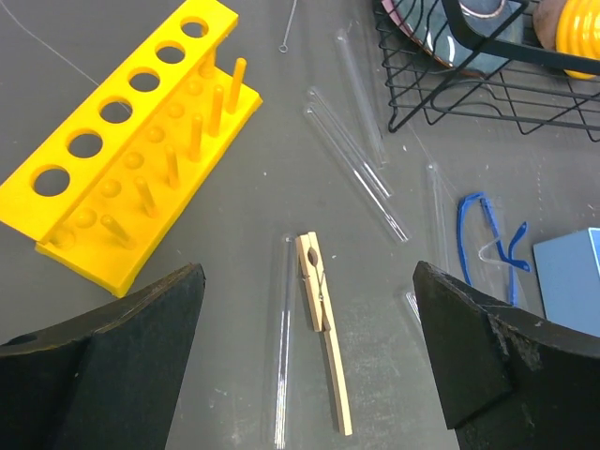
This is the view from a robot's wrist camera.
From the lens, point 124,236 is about 293 mm away.
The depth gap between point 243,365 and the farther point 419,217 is 91 mm.
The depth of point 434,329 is 125 mm.
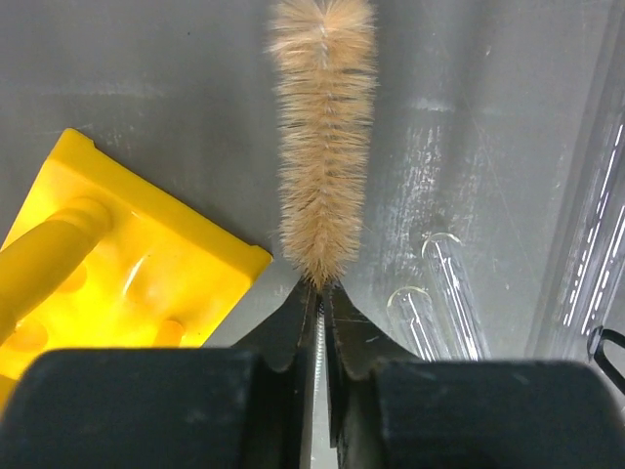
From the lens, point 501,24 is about 116 mm away.
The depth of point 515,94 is 125 mm.
